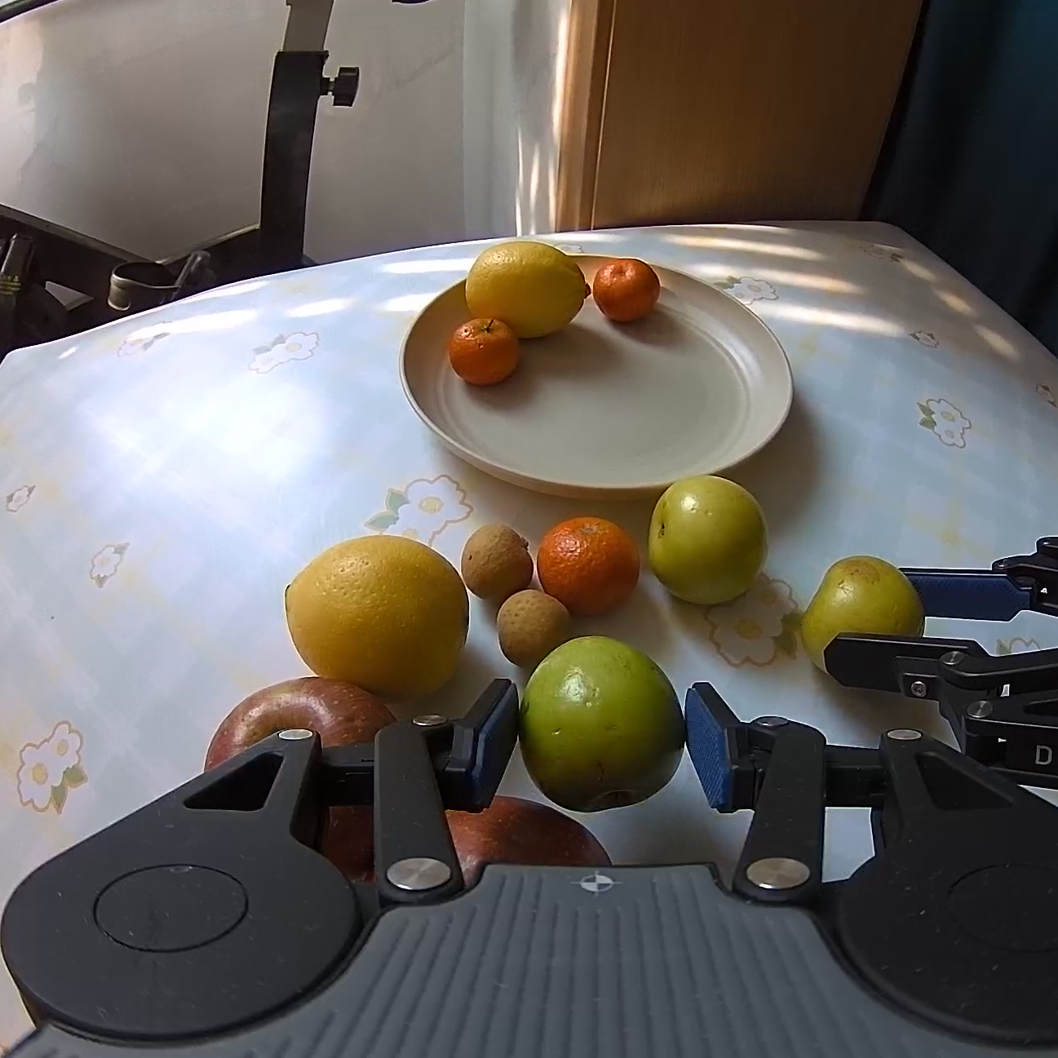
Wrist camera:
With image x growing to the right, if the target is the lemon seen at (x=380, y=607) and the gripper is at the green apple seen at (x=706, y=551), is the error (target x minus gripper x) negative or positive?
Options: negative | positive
negative
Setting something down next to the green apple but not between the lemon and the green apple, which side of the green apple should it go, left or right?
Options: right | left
right
